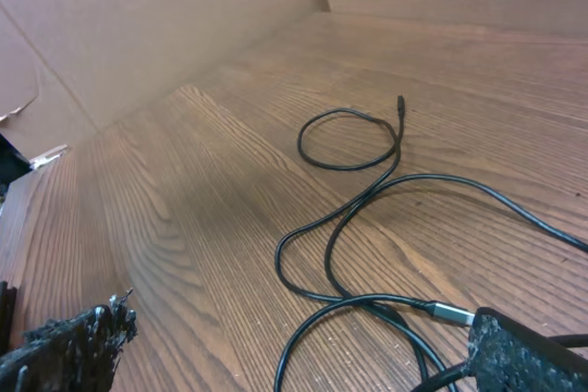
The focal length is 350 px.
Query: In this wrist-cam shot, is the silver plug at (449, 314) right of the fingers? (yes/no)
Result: yes
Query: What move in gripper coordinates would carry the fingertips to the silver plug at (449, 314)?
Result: right 10.1 centimetres, then down 10.4 centimetres, then forward 11.4 centimetres
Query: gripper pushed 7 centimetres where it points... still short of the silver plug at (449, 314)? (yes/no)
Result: yes
